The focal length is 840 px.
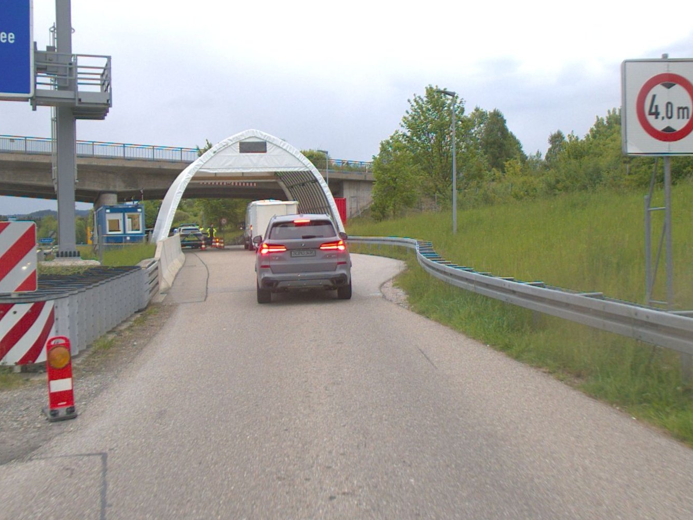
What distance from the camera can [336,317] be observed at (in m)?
14.6

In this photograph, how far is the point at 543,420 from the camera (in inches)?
263

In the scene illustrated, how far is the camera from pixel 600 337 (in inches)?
350

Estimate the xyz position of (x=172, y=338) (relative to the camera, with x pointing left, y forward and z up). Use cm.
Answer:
(265, 1280, -115)

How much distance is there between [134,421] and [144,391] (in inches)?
43.1

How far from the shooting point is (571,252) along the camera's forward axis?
52.5 ft

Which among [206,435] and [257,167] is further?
[257,167]

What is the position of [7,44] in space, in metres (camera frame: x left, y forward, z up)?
(8.92, 21.79, 5.39)

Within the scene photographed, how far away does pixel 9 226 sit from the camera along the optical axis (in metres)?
9.27

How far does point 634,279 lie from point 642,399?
184 inches

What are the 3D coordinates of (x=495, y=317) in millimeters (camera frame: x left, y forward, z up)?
(-2071, 11682, -760)

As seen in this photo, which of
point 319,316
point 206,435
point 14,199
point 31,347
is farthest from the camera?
point 14,199

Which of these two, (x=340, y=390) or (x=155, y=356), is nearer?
(x=340, y=390)

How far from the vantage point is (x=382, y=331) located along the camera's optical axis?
496 inches

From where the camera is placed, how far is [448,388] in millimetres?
8109

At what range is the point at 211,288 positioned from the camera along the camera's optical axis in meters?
22.3

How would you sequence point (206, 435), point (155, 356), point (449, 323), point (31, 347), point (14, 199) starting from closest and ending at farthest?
1. point (206, 435)
2. point (31, 347)
3. point (155, 356)
4. point (449, 323)
5. point (14, 199)

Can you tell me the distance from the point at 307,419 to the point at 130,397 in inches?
90.1

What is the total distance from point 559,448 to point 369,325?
7695 millimetres

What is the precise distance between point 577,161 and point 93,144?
122 feet

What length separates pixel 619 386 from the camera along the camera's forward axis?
7367 mm

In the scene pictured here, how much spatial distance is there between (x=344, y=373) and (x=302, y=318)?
222 inches

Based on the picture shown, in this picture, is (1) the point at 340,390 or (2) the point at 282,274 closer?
(1) the point at 340,390
